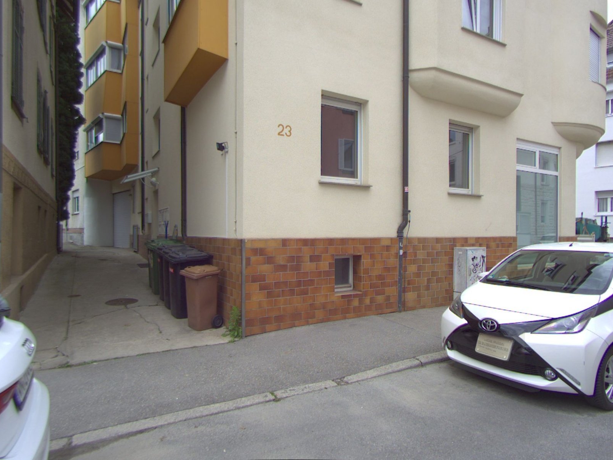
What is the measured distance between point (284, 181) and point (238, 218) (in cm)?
93

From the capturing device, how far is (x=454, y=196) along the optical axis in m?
7.88

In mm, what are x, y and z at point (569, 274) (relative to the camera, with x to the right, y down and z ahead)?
(3502, 575, 5132)

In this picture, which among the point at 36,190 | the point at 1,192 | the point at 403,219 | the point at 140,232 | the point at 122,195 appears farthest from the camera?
the point at 122,195

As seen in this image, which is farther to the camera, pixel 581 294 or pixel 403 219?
pixel 403 219

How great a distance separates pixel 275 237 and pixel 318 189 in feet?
3.60

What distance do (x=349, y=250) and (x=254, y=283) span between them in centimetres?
180

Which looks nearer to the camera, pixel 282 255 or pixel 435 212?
pixel 282 255

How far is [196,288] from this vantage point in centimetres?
559

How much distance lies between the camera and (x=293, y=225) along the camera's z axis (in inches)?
230

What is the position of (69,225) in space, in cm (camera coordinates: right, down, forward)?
(-1379, -25, 2153)

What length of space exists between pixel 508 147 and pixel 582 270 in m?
4.09

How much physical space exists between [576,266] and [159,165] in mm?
9837

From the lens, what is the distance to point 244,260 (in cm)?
540

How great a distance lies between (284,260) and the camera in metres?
5.69

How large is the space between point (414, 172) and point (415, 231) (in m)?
1.09

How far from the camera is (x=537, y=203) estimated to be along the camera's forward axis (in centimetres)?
1021

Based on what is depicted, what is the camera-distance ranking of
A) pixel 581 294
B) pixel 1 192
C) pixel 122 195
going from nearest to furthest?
1. pixel 581 294
2. pixel 1 192
3. pixel 122 195

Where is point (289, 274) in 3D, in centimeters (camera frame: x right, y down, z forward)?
(-26, 65, 575)

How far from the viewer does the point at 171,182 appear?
30.9 feet

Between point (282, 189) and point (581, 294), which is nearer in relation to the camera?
point (581, 294)

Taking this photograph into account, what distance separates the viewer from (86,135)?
1878 cm

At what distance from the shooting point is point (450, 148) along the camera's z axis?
945cm
